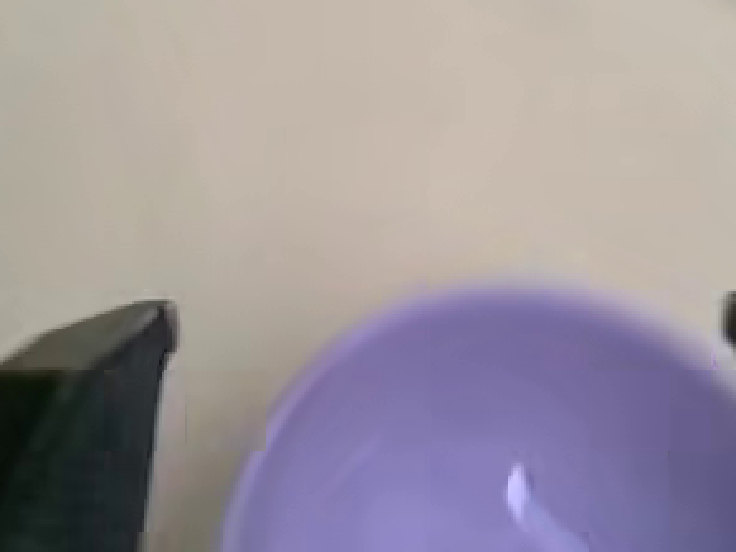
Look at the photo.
I'm trying to figure out if the point at (x=44, y=368) or the point at (x=517, y=484) is closer to the camera. Which? Answer: point at (x=44, y=368)
i need the depth for the point at (x=160, y=320)
[cm] Answer: 10.0
Distance of the point at (x=580, y=482) from the lens? [cm] Answer: 19.9
Please compute the straight-line distance between the point at (x=92, y=358) and the point at (x=517, y=484). [cm] Answer: 13.4
Which is nearer to the camera, would you say: the point at (x=714, y=11) or the point at (x=92, y=358)? Answer: point at (x=92, y=358)
Does the point at (x=160, y=312) sit beyond the 20 cm mark from the camera? Return a boolean. Answer: false
